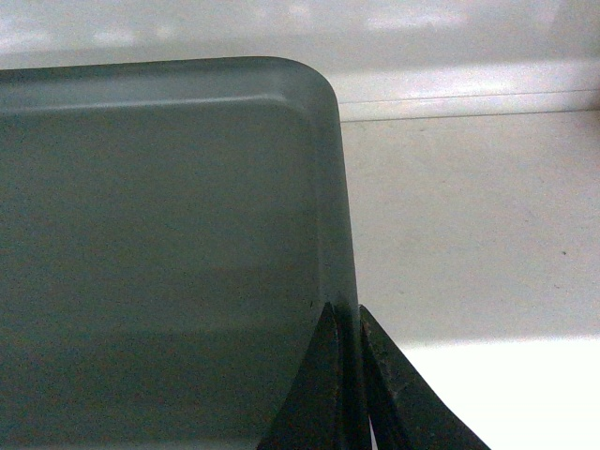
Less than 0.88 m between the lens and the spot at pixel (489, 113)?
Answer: Yes
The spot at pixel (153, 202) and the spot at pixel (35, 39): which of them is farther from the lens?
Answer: spot at pixel (35, 39)
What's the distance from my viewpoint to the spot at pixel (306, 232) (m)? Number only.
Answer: 0.125
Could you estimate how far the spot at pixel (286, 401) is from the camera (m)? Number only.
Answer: 0.067
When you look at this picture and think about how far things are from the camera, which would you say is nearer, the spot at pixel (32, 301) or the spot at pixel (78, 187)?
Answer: spot at pixel (32, 301)
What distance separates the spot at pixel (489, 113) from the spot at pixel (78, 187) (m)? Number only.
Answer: 0.349
